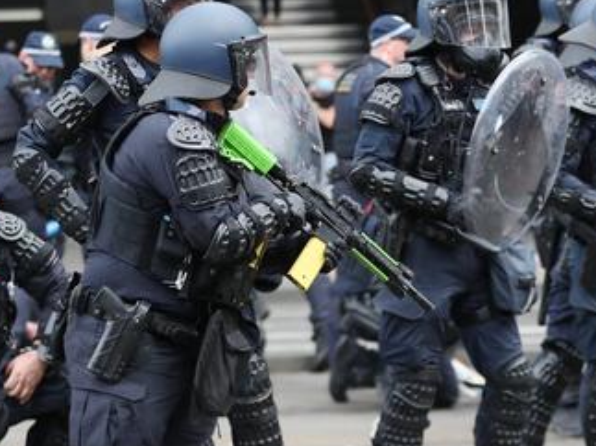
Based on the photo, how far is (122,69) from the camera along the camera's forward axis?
8.32m

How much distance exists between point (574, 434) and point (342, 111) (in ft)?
7.33

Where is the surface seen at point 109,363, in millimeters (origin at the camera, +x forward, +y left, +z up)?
(7050, 522, -392)

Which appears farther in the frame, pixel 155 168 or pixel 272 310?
pixel 272 310

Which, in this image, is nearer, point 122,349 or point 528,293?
point 122,349

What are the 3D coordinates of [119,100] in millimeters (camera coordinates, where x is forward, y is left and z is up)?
(8291, 584, 401)

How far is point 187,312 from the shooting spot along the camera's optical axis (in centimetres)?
716

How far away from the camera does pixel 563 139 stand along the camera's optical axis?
880cm

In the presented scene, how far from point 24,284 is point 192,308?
62.6 inches

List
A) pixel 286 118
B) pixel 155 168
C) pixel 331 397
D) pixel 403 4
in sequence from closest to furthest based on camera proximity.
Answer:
pixel 155 168 < pixel 286 118 < pixel 331 397 < pixel 403 4

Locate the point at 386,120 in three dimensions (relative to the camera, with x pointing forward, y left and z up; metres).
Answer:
(8.63, -0.30, 0.35)

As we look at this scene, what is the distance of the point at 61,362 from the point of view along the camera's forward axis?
27.5 ft

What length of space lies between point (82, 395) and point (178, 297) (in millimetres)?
385

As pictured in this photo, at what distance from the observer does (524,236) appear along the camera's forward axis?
29.8 ft

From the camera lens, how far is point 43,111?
8.46 m

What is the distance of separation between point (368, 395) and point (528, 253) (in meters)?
3.10

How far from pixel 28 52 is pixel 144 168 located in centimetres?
592

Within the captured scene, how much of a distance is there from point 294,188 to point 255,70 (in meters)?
0.36

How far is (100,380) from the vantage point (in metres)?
7.09

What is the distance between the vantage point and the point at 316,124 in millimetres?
8406

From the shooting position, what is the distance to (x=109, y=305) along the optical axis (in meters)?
7.07

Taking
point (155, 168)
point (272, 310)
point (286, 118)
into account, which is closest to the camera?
point (155, 168)

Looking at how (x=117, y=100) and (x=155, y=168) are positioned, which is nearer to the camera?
(x=155, y=168)
